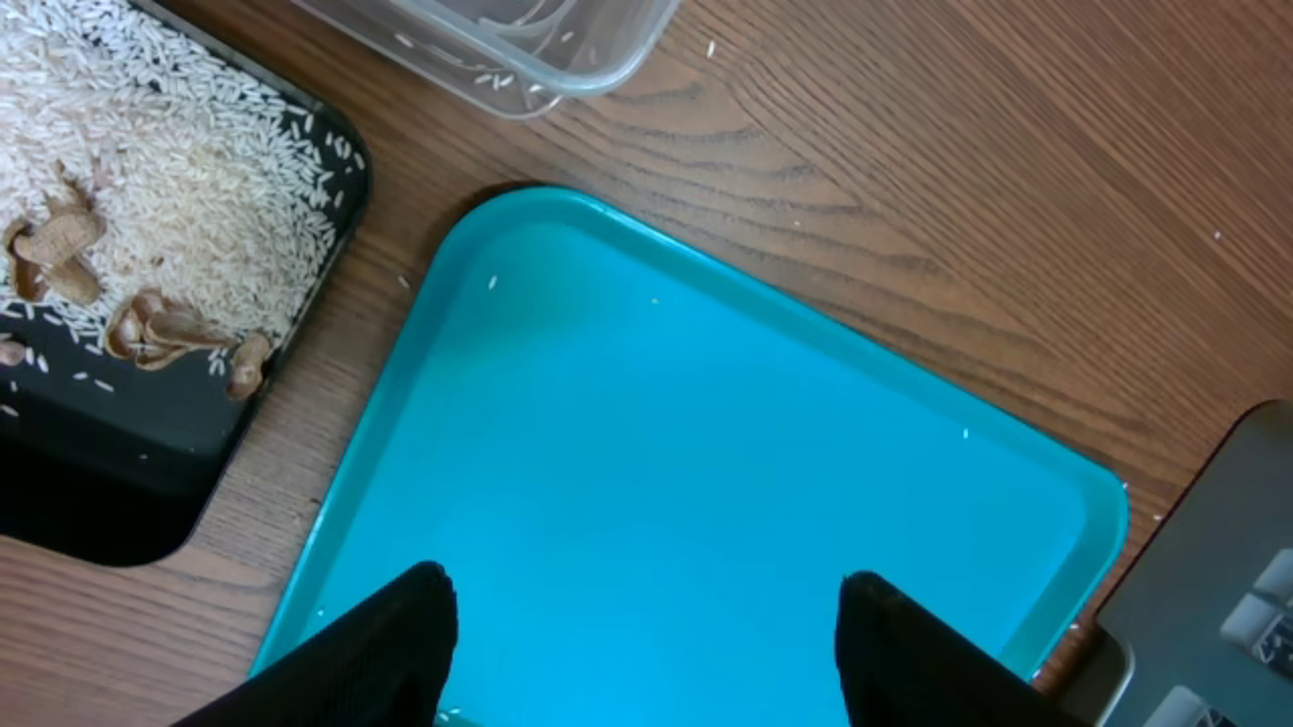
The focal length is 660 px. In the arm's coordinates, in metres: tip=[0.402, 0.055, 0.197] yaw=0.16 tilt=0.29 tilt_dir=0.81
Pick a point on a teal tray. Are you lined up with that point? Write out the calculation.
Teal tray: pixel (649, 447)
Spot straight below the gripper: (540, 317)
Gap right in the picture: about 0.048 m
Gap up in the picture: about -0.065 m
Picture right, in the arm's axes = (cos(yaw), sin(yaw)) = (cos(0.16), sin(0.16)) = (0.987, 0.159)
Picture up, in the arm's axes = (-sin(yaw), cos(yaw)) = (-0.159, 0.987)
Move = gap right * picture right + gap up * picture up = 0.048 * (0.987, 0.159) + (-0.065) * (-0.159, 0.987) = (0.058, -0.057) m
New position = tip + move = (0.402, 0.055) + (0.058, -0.057) = (0.460, -0.002) m
Length of the move = sqrt(0.058^2 + (-0.057)^2) = 0.081 m
Lined up (within 0.02 m)? 0.081 >= 0.02, so no
